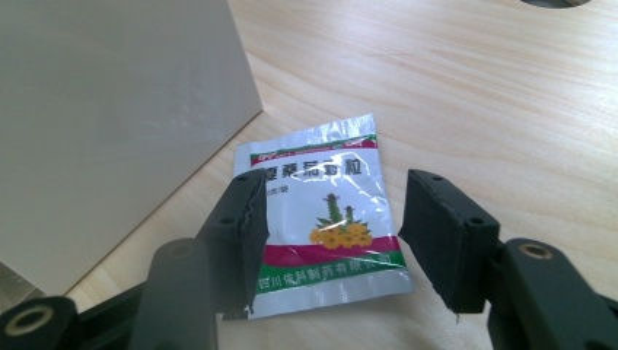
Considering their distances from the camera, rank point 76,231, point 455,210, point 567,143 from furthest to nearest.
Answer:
point 567,143 > point 76,231 > point 455,210

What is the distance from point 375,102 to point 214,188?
0.304 ft

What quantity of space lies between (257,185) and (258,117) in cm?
8.9

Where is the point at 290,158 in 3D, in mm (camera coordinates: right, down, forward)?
(-8, -8, 148)

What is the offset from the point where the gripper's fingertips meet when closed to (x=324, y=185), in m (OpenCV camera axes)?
(-0.002, -0.002, 0.025)

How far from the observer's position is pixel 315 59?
19.2 cm

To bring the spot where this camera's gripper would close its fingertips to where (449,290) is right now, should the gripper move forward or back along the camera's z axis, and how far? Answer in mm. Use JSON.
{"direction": "back", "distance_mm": 37}

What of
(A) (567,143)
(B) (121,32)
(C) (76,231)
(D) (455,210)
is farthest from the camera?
(A) (567,143)

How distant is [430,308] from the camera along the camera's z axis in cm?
11.2

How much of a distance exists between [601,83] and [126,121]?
215mm

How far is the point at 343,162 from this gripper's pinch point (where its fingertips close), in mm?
33

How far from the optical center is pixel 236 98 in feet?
0.50

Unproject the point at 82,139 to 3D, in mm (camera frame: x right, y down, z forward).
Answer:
(-75, -12, 104)

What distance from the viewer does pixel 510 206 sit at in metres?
0.13

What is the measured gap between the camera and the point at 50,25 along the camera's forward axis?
0.274ft

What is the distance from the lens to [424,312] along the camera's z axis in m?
0.11

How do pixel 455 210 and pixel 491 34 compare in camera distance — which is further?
pixel 491 34

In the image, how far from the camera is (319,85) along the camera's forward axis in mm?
179

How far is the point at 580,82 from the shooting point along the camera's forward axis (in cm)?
15.6

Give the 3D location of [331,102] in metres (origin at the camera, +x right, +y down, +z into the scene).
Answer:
(0.012, -0.039, 0.171)

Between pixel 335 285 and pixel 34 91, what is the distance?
0.11 metres

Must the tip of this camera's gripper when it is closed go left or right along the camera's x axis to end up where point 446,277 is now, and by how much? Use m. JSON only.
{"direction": "right", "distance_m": 0.025}

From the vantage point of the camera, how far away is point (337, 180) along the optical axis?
0.14m

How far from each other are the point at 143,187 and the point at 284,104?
0.272 ft

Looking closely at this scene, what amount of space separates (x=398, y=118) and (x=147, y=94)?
0.11 m

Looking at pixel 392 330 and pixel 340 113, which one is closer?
pixel 392 330

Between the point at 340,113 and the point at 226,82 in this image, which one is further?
the point at 340,113
